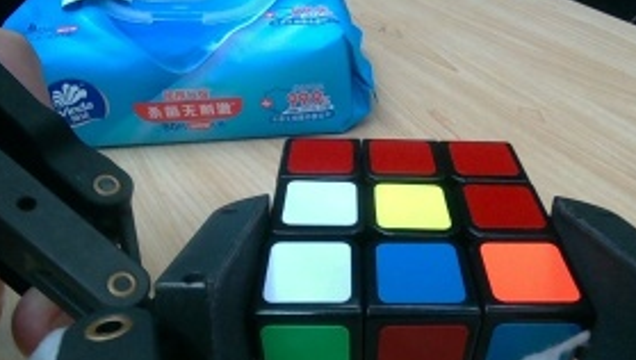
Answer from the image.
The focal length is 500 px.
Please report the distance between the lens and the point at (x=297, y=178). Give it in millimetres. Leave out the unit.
95

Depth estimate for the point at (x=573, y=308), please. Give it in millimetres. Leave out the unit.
70

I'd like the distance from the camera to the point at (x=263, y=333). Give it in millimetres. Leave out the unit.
73

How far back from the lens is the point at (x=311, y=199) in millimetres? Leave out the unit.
89

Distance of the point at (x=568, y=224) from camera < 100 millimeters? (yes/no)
yes

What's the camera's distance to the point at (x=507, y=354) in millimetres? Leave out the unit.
74

